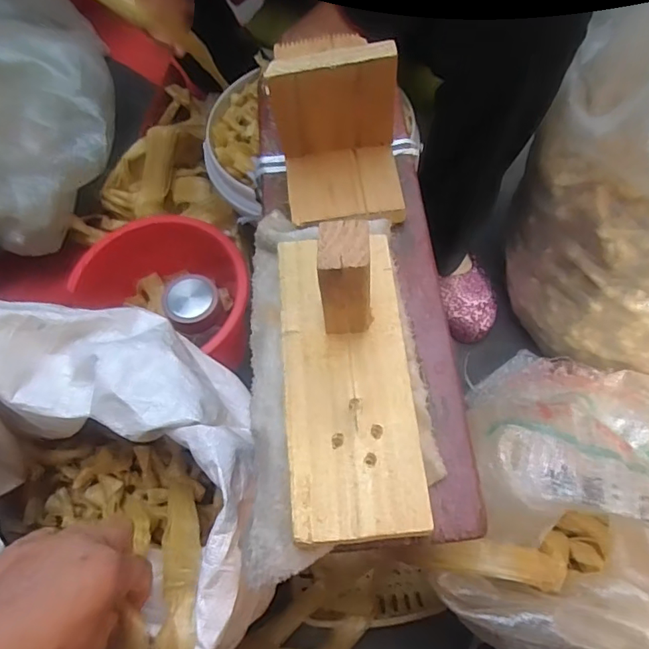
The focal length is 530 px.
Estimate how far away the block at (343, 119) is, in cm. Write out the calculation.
Edge pixels: (333, 35), (333, 220)
Physical size ≈ 12.2 cm
Size in pixels = 220 − 35 = 185 px
Depth = focal length × physical size ÷ size in pixels = 530 × 12.2 ÷ 185 = 35.0 cm
